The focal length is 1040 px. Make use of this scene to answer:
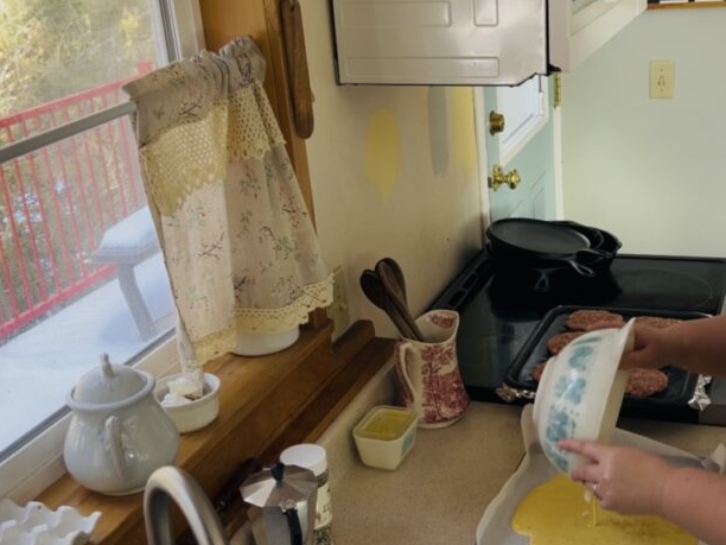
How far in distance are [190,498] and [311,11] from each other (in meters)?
0.86

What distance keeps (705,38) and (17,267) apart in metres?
2.58

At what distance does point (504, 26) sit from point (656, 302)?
773mm

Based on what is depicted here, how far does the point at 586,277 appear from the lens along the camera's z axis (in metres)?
2.06

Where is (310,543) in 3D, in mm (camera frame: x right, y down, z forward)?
(-64, 330, 1275)

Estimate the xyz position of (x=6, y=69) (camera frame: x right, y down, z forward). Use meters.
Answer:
(-0.38, -0.22, 1.15)

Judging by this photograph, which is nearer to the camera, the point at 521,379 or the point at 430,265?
the point at 521,379

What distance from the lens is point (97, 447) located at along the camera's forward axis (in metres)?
1.15

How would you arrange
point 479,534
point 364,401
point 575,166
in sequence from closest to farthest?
1. point 479,534
2. point 364,401
3. point 575,166

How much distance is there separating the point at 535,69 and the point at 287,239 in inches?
16.7

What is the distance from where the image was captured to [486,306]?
2044mm

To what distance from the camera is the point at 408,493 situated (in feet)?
4.86

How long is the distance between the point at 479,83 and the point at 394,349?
448mm

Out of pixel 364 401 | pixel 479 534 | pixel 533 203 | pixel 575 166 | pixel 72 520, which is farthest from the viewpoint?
pixel 575 166

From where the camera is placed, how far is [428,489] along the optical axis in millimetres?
1483

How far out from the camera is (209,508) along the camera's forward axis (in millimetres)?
892

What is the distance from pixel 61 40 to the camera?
1.23 m

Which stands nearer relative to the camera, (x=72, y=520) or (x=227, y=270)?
(x=72, y=520)

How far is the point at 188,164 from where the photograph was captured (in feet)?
4.21

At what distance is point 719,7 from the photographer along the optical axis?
10.3 ft

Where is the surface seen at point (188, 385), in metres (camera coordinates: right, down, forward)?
(-0.22, 0.14, 1.33)

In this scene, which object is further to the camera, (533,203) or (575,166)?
(575,166)

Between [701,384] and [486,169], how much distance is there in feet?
2.98
